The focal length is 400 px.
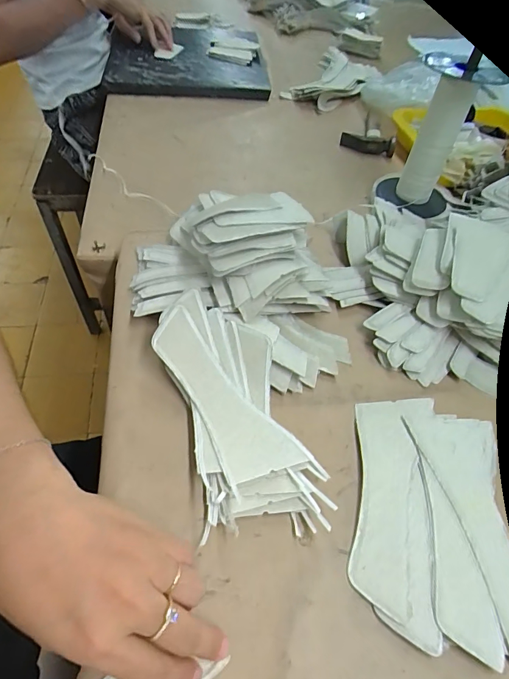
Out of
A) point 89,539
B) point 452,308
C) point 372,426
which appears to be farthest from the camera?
point 452,308

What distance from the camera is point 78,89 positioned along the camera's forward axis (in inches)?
30.55

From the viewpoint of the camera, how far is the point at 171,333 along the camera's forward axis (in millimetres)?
335

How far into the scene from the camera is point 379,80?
0.734 metres

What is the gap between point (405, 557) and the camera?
0.276 m

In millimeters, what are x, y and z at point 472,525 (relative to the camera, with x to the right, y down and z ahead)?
(160, 136, 292)

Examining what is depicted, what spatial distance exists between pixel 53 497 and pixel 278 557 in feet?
0.508

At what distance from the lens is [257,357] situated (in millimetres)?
352

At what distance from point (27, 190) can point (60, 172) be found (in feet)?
2.796

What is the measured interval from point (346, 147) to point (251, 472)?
23.05 inches

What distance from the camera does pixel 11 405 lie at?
242 millimetres

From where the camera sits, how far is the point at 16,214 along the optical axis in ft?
5.325

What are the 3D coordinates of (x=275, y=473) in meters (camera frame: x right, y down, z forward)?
(0.016, 0.099, 0.295)

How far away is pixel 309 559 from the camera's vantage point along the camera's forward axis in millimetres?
277

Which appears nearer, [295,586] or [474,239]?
[295,586]

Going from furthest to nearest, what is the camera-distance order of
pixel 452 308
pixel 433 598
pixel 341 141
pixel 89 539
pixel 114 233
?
1. pixel 341 141
2. pixel 114 233
3. pixel 452 308
4. pixel 433 598
5. pixel 89 539

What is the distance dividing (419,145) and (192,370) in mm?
409

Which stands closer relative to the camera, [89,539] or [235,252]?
[89,539]

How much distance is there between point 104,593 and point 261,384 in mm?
194

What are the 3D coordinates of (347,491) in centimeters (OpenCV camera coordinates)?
(7.2, 11.7, 30.9)

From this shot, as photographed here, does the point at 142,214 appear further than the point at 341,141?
No

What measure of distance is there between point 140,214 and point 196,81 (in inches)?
16.26

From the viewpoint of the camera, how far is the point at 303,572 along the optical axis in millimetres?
273
